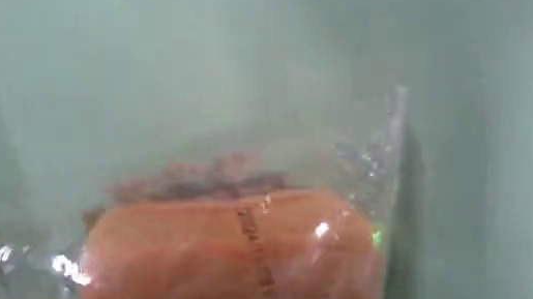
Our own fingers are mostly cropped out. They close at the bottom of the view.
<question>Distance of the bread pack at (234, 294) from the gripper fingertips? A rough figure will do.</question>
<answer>Estimated at 6 centimetres.</answer>
